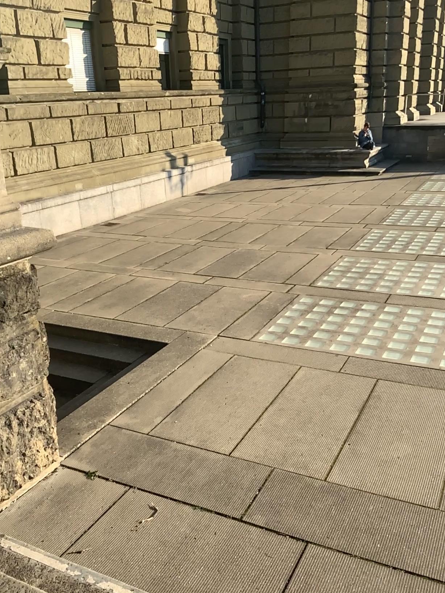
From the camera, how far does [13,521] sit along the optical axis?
11.9 feet

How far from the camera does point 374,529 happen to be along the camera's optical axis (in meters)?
3.51

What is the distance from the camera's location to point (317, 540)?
3.45 meters

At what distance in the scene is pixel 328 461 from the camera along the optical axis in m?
4.15

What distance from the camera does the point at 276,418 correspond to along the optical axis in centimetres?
472

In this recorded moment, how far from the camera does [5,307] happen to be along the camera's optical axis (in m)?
3.54

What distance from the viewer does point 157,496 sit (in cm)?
387

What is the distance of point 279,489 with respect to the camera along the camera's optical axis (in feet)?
12.8

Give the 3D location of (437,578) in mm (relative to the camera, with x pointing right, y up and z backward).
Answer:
(1166, -1533, -3129)

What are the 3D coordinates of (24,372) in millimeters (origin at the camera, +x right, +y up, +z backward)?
(-1308, -502, -3787)

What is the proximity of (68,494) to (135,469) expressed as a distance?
51cm

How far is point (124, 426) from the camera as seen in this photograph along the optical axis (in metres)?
4.78

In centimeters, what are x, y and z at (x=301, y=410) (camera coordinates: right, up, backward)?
(66, -95, -481)
